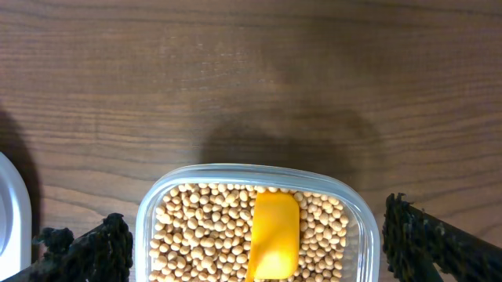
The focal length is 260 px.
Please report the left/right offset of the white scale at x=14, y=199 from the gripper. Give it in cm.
22.6 centimetres to the left

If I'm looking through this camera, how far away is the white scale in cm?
approximately 24.3 centimetres

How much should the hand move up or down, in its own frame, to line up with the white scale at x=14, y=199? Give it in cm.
8.2 centimetres down

